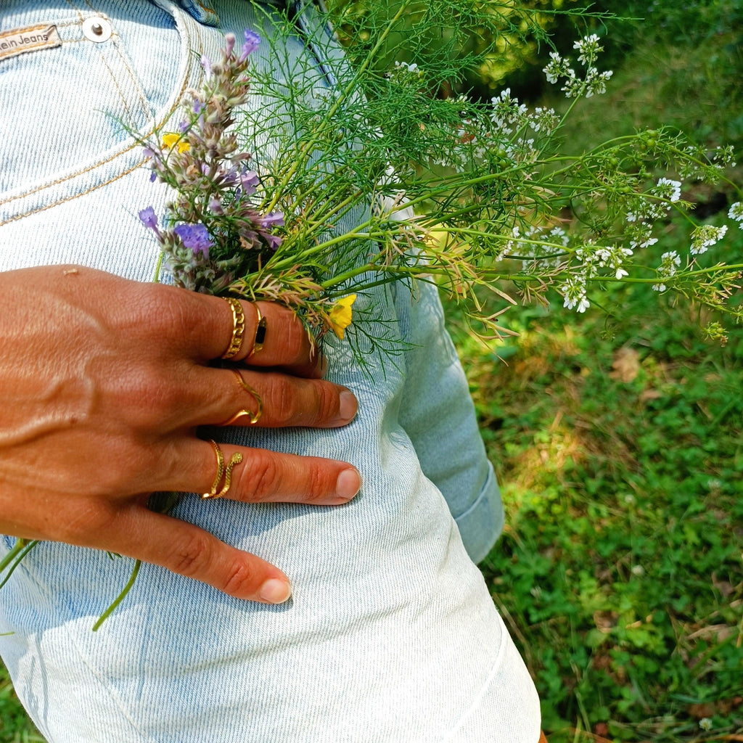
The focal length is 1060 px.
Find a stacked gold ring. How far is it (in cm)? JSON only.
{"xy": [222, 472], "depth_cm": 38.2}
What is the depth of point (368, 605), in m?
0.405
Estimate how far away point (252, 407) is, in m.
0.386
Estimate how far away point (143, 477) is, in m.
0.363
